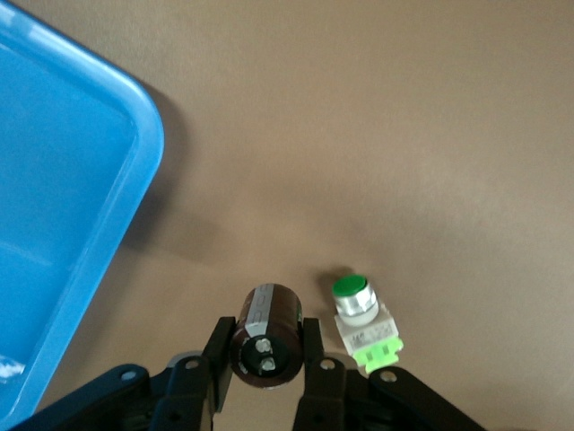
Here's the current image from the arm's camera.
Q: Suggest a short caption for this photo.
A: Robot gripper at work on a tabletop
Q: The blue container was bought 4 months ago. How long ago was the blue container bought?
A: The blue container was bought 4 months ago.
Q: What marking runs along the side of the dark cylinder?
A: A pale grey stripe runs along its side.
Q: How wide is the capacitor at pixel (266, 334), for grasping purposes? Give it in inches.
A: 1 in
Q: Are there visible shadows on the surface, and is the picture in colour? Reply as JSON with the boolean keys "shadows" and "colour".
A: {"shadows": true, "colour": true}
